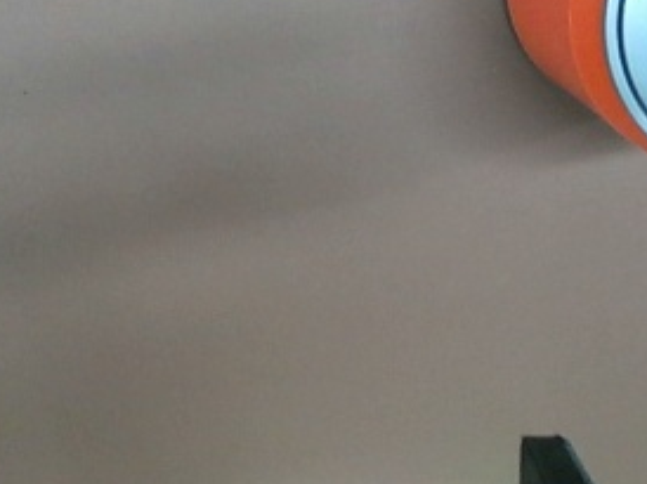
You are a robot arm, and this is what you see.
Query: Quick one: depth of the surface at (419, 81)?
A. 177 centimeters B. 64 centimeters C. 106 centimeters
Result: B. 64 centimeters
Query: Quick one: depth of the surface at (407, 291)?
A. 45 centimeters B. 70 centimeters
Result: B. 70 centimeters
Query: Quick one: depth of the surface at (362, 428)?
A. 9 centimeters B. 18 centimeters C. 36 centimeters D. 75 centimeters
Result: D. 75 centimeters
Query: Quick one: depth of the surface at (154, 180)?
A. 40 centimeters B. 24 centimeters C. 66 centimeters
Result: C. 66 centimeters
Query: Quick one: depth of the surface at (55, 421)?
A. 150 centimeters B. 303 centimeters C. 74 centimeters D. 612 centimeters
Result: C. 74 centimeters
